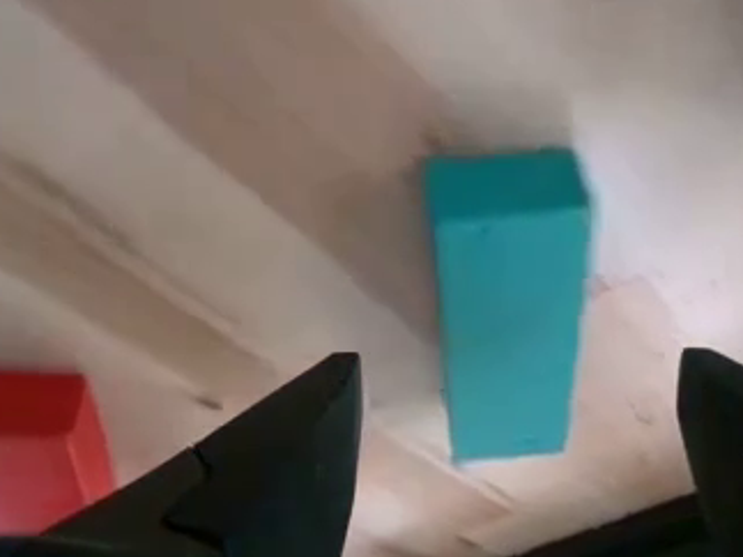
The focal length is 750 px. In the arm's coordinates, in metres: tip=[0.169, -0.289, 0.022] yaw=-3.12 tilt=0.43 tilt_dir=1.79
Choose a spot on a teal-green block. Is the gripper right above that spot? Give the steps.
Teal-green block: pixel (507, 201)
Spot straight below the gripper: (514, 300)
Gap right in the picture ≈ -0.002 m
Gap up in the picture ≈ 0.018 m
Picture right, in the arm's axes = (cos(yaw), sin(yaw)) = (cos(-3.12), sin(-3.12)) = (-1.000, -0.022)
Picture up, in the arm's axes = (-sin(yaw), cos(yaw)) = (0.022, -1.000)
Move = gap right * picture right + gap up * picture up = -0.002 * (-1.000, -0.022) + 0.018 * (0.022, -1.000) = (0.002, -0.018) m
New position = tip + move = (0.169, -0.289) + (0.002, -0.018) = (0.171, -0.307) m
Length of the move = sqrt(0.002^2 + (-0.018)^2) = 0.018 m
Lined up (within 0.02 m)? 0.018 < 0.02, so yes
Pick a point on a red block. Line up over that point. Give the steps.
Red block: pixel (17, 436)
Spot straight below the gripper: (514, 300)
Gap right in the picture ≈ -0.090 m
Gap up in the picture ≈ -0.028 m
Picture right, in the arm's axes = (cos(yaw), sin(yaw)) = (cos(-3.12), sin(-3.12)) = (-1.000, -0.022)
Picture up, in the arm's axes = (-sin(yaw), cos(yaw)) = (0.022, -1.000)
Move = gap right * picture right + gap up * picture up = -0.090 * (-1.000, -0.022) + (-0.028) * (0.022, -1.000) = (0.089, 0.030) m
New position = tip + move = (0.169, -0.289) + (0.089, 0.030) = (0.258, -0.259) m
Length of the move = sqrt(0.089^2 + 0.030^2) = 0.094 m
Lined up to begin with (within 0.02 m)? 0.094 >= 0.02, so no
